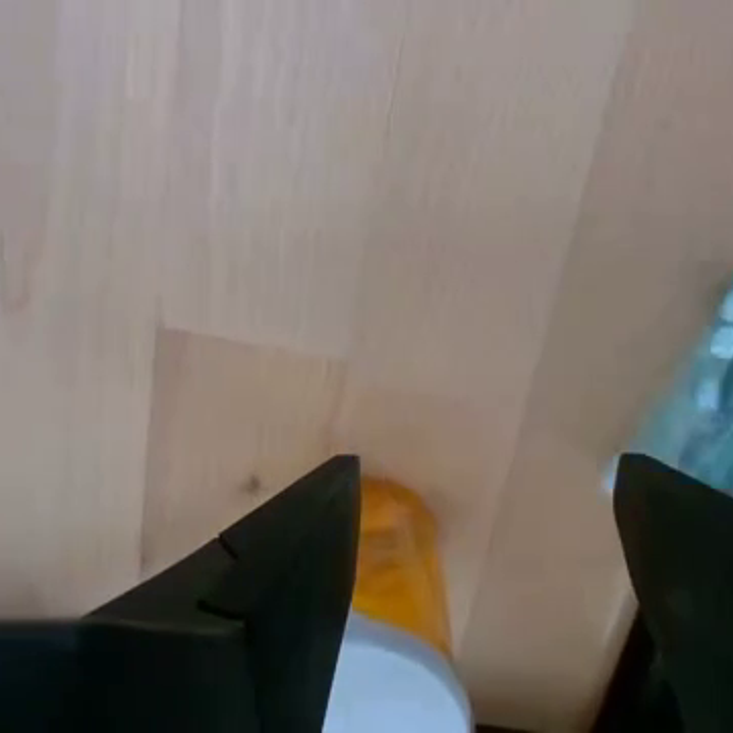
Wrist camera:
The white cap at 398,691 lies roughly 4.1 centimeters from the fingertips.
